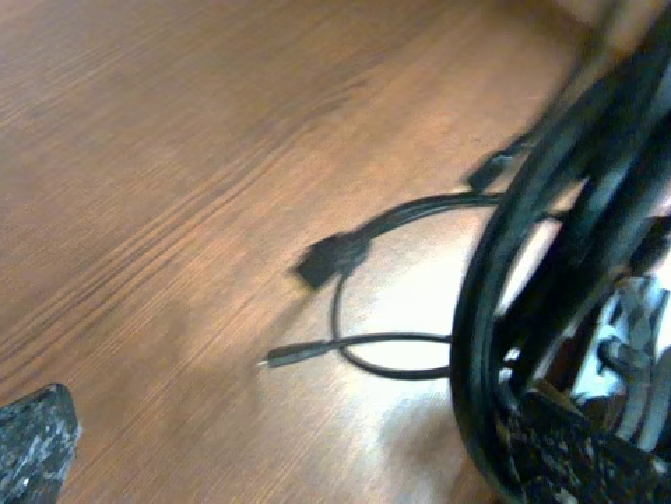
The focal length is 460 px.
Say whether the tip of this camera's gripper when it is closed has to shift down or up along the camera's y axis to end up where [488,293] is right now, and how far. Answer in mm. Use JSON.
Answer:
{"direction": "up", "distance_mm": 26}

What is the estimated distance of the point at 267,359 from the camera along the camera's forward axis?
13.62 inches

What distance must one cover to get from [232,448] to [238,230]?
17.1 cm

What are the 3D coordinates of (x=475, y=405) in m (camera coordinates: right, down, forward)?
(0.030, 0.033, 0.099)

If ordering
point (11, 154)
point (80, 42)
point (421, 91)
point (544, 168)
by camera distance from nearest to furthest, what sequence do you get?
point (544, 168), point (11, 154), point (80, 42), point (421, 91)

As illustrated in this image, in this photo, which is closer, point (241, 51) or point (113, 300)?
point (113, 300)

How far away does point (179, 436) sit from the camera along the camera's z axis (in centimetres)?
30.5

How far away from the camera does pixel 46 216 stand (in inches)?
13.25

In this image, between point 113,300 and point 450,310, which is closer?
point 113,300

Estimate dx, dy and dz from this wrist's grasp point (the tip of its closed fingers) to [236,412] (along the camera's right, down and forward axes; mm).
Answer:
(-64, 82, 229)

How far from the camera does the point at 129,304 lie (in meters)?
0.33

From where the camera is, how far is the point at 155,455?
29.6cm

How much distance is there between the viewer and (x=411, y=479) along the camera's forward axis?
0.34 meters

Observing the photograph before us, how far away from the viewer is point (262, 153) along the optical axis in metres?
0.42

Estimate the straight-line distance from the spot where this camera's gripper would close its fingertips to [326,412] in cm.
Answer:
26.4

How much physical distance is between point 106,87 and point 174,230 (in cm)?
15.8

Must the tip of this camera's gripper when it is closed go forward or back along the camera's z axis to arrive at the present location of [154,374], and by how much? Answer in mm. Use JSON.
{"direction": "forward", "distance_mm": 221}

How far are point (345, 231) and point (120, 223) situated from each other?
0.19 meters

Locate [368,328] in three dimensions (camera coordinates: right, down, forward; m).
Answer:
(0.027, 0.064, 0.383)

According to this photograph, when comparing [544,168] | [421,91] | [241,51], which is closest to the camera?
[544,168]

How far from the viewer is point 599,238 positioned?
0.09m

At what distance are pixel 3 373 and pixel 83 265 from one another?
8.9 cm

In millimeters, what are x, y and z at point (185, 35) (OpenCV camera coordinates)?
(-154, -221, 453)

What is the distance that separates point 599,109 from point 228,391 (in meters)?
0.30

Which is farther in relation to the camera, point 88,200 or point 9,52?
point 9,52

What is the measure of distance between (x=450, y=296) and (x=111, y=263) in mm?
291

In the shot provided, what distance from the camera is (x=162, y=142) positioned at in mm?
395
